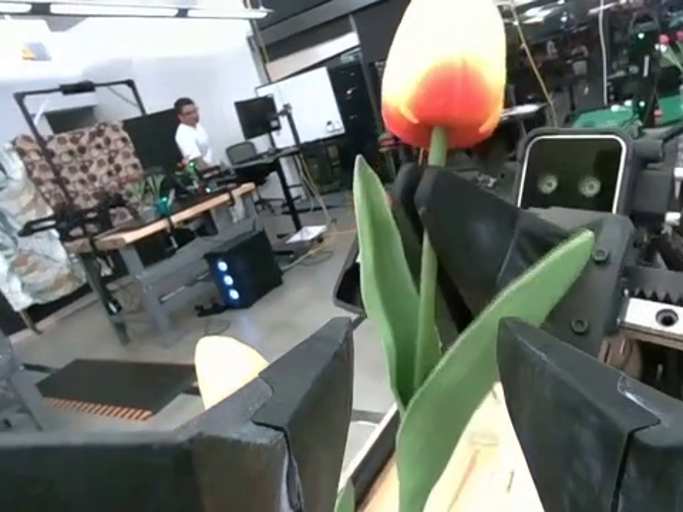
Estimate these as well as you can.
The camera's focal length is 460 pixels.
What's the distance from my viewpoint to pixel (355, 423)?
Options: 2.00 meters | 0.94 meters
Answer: 2.00 meters
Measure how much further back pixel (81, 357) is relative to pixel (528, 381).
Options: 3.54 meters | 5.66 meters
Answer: 3.54 meters
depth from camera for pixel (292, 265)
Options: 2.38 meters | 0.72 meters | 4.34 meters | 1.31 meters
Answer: 4.34 meters
